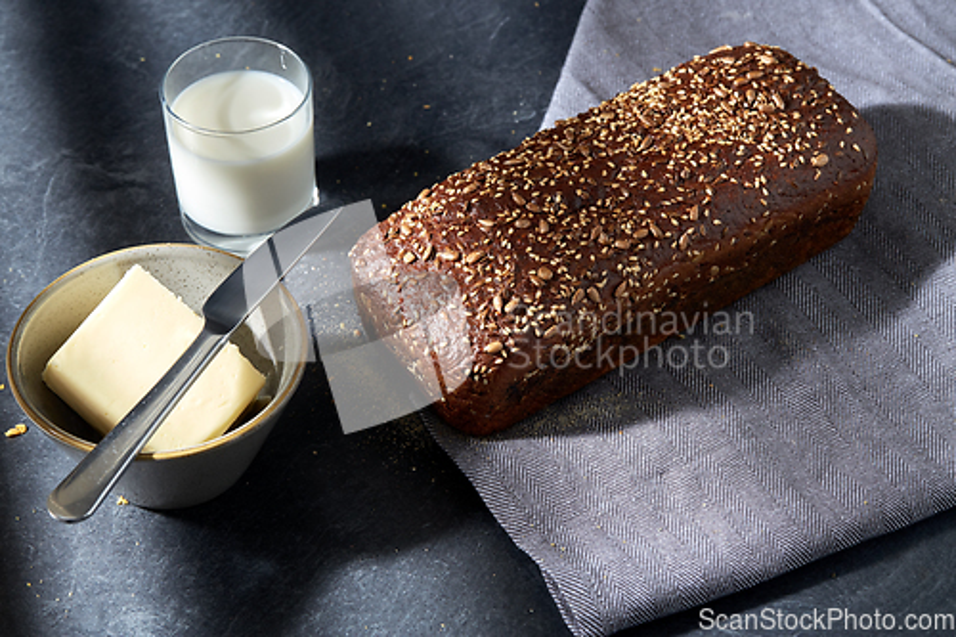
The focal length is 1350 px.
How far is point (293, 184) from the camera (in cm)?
68.9
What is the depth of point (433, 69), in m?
0.814
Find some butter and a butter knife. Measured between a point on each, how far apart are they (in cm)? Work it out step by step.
Butter: at (142, 360), depth ≈ 58.7 cm
Butter knife: at (188, 366), depth ≈ 56.7 cm
Gap across the image ≈ 2.4 cm
Depth gap = 58.7 - 56.7 = 2.0 cm
Distance = √(gap across the image² + depth gap²) = √(2.4² + 2.0²) = 3.1 cm
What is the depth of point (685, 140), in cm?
67.1
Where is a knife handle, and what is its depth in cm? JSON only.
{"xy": [130, 435], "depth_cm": 54.2}
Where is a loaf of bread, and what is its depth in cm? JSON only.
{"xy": [614, 230], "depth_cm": 63.7}
